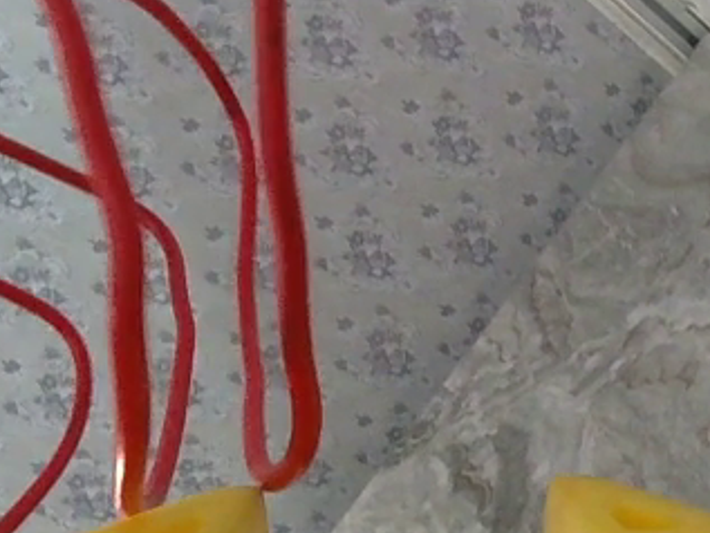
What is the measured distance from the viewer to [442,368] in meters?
0.754

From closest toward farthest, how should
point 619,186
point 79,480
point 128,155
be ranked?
1. point 619,186
2. point 128,155
3. point 79,480

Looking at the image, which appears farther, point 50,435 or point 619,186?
point 50,435

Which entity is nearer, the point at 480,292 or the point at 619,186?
the point at 619,186

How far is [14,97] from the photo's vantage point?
2.136 feet

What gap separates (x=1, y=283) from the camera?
0.673 metres

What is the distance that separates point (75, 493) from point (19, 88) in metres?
0.324

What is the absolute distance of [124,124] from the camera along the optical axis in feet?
2.190

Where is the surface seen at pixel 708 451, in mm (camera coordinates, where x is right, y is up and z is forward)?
(166, -86, 410)

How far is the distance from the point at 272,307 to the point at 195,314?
6.0cm

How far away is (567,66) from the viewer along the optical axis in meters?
0.709

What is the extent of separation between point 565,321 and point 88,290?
364mm

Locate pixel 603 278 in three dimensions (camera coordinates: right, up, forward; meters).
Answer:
(0.165, -0.008, 0.577)

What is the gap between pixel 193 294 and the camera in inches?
27.79

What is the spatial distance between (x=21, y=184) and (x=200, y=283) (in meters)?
0.154

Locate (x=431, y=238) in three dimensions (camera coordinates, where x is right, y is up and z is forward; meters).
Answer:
(0.064, 0.024, 0.726)

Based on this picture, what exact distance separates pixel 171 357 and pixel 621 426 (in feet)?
1.230

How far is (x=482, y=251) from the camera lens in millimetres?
735

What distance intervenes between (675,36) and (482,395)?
13.13 inches

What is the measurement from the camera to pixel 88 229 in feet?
2.235

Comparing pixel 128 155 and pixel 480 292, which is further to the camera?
pixel 480 292

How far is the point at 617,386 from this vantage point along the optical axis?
49.9cm

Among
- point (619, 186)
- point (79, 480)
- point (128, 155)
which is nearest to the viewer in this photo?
point (619, 186)
